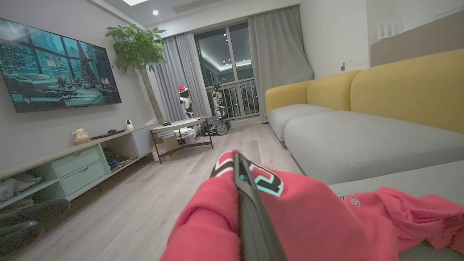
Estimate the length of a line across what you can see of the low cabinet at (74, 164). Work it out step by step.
Actual span ≈ 40.2 cm
Edge pixels: (68, 147), (85, 191)
Apparent span = √((85 − 68)² + (191 − 147)²) = 47 px
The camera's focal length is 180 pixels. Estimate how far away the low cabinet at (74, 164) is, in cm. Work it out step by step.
Depth = focal length × actual span / apparent span = 180 × 40.2 / 47 = 154.0 cm
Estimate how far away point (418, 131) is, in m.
0.78
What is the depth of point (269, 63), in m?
3.54
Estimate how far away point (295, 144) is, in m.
1.35
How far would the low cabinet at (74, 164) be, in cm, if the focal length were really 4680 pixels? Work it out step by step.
Depth = focal length × actual span / apparent span = 4680 × 40.2 / 47 = 4002.9 cm
